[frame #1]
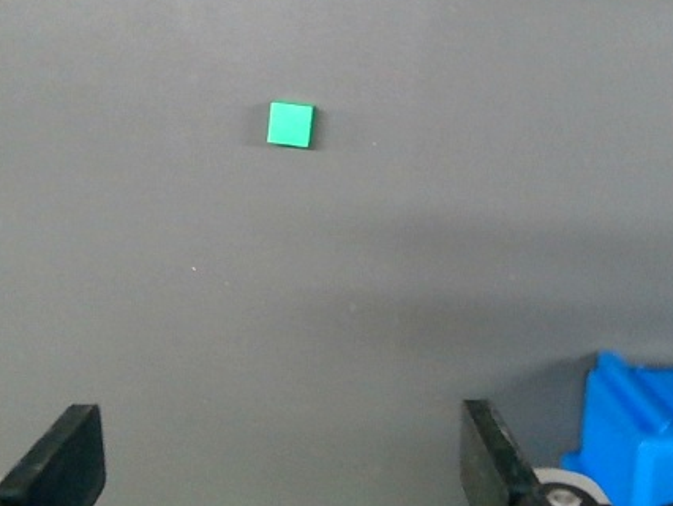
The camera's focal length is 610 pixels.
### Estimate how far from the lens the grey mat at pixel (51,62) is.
0.538 metres

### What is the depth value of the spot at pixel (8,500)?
0.117 metres

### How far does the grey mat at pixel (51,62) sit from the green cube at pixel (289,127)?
0.229 metres

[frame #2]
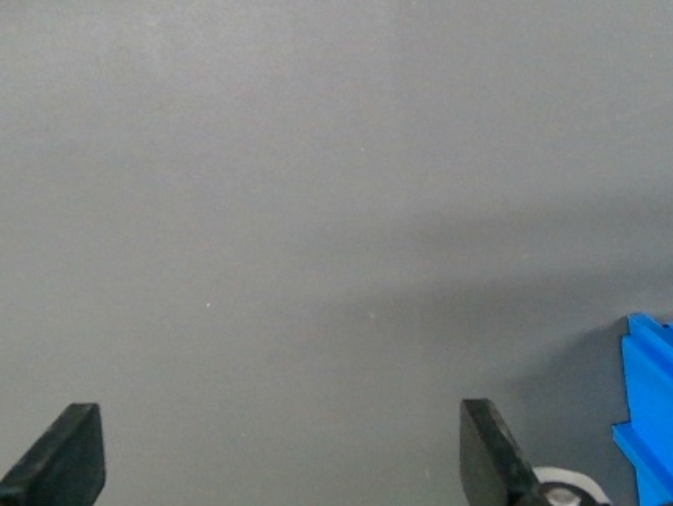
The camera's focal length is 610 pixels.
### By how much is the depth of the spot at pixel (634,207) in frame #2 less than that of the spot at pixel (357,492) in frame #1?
0.102 metres

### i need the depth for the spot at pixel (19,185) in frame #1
0.575 metres

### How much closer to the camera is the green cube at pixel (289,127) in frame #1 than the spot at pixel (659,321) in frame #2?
0.079 metres

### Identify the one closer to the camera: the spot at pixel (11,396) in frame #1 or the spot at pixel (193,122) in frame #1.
The spot at pixel (193,122) in frame #1

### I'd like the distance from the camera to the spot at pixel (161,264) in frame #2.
0.589 metres

